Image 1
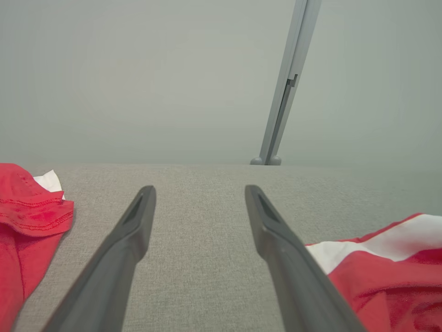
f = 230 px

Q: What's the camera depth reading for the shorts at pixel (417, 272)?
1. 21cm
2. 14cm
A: 1
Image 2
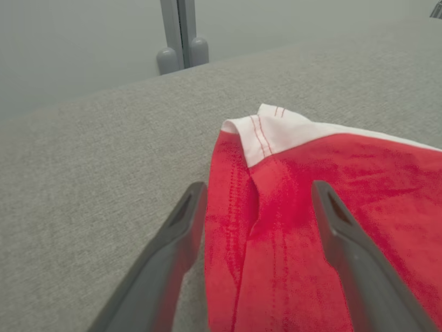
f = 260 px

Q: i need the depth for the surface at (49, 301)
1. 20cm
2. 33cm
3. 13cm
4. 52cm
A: 3
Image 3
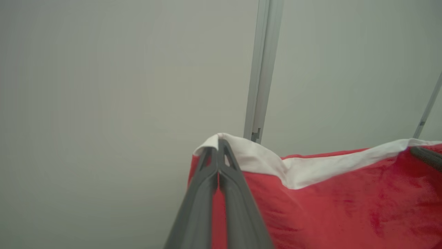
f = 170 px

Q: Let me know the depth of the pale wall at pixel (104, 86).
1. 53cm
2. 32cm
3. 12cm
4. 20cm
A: 2
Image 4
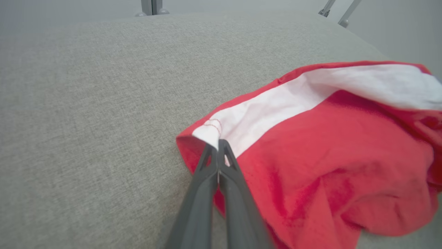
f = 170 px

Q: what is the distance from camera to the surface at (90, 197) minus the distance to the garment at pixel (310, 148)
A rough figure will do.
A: -3cm
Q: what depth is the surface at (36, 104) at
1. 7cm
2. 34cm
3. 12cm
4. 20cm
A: 3
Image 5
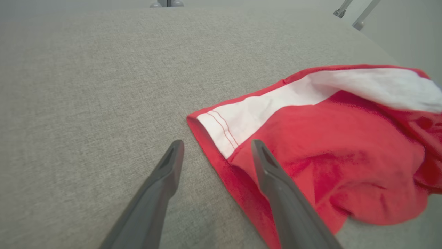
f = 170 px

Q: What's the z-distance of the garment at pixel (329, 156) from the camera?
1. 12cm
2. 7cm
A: 1
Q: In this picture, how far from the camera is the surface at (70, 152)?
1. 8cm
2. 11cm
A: 2
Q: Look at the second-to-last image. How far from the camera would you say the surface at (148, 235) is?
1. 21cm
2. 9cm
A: 2
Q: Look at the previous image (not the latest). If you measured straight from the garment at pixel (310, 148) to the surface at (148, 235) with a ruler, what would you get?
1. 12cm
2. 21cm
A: 1
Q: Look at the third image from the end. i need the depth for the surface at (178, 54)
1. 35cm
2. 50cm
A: 1
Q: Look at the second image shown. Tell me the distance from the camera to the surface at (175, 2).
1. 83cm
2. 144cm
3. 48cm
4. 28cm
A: 3
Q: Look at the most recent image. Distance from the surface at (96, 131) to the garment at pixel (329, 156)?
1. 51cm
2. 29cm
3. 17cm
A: 3
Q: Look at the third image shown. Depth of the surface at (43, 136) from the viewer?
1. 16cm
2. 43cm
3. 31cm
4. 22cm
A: 3
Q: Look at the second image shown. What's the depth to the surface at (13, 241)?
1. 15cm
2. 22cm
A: 1
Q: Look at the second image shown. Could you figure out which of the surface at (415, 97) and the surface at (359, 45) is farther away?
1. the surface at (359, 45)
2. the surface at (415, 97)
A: 1
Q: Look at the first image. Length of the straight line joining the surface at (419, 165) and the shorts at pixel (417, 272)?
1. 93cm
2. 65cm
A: 1
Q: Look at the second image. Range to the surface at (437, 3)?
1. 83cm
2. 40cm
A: 1
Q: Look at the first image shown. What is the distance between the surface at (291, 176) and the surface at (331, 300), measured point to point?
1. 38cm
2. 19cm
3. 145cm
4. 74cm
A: 1
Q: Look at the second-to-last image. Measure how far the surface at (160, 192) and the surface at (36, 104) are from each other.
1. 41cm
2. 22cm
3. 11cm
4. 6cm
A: 3
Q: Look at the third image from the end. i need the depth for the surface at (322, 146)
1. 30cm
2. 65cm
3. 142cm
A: 2
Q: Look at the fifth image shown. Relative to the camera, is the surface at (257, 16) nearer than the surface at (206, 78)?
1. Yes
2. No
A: 2
